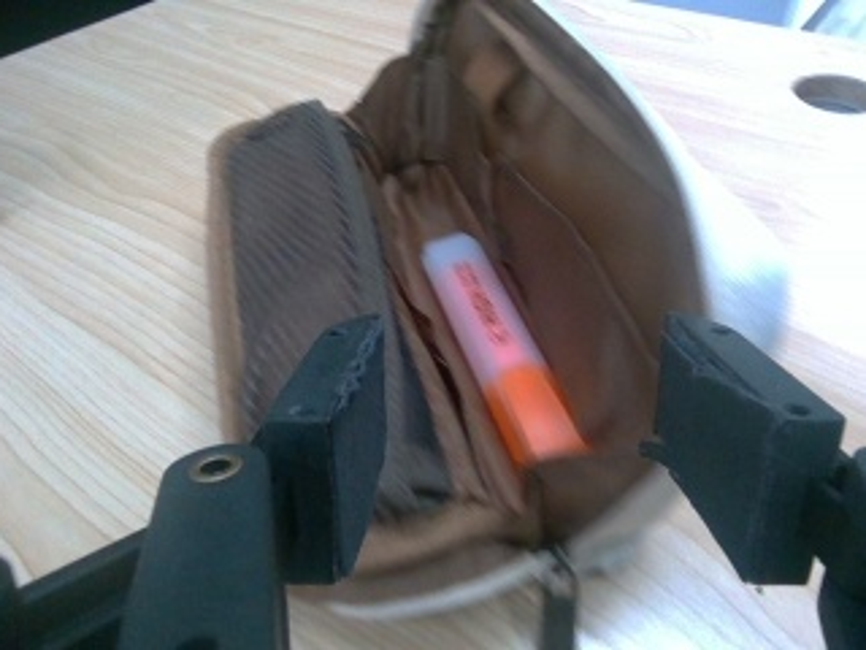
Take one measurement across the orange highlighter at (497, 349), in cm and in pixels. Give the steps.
Actual size ≈ 2.3 cm
Endpoints: (470, 364), (528, 334)
Size in the image = sqrt((528 - 470)^2 + (364 - 334)^2) = 65 px
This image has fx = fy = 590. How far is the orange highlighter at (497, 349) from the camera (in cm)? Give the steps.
Distance from the camera = focal length * actual size / size in the image = 590 * 2.3 / 65 = 20.9 cm
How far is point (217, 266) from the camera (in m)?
0.21
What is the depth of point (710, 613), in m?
0.16
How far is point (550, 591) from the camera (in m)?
0.16
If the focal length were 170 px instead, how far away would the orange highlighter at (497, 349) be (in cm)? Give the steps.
Distance from the camera = focal length * actual size / size in the image = 170 * 2.3 / 65 = 6.0 cm
